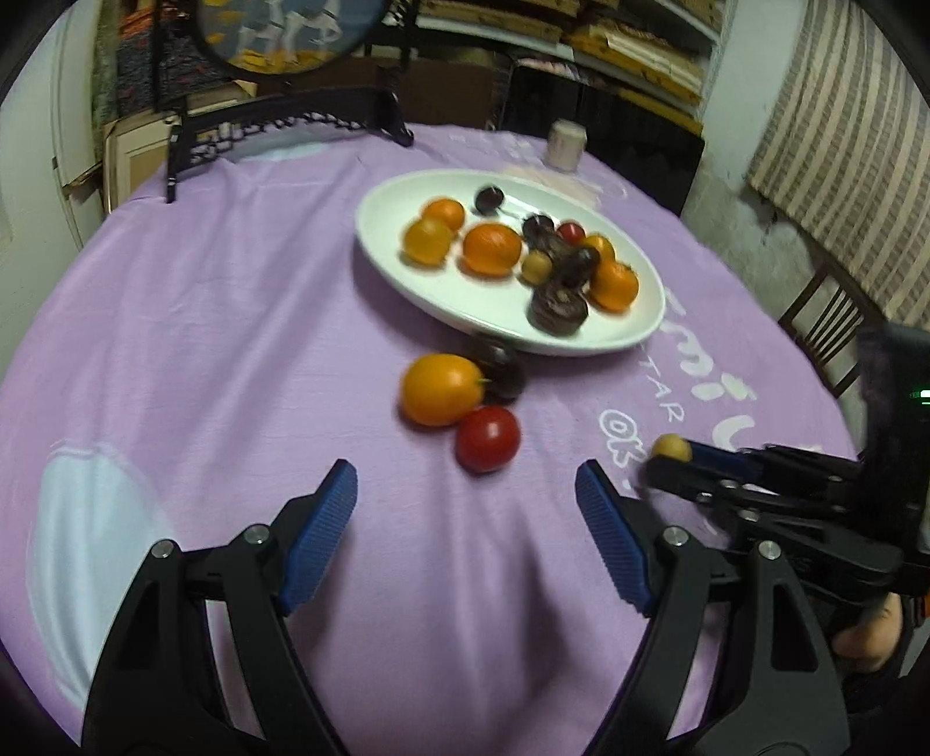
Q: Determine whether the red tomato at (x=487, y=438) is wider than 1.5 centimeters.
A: yes
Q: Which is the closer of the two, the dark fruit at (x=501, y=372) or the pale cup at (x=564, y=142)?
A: the dark fruit
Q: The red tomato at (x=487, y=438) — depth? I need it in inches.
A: around 6.0 inches
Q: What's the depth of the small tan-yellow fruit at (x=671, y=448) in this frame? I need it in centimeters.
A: around 16.2 centimeters
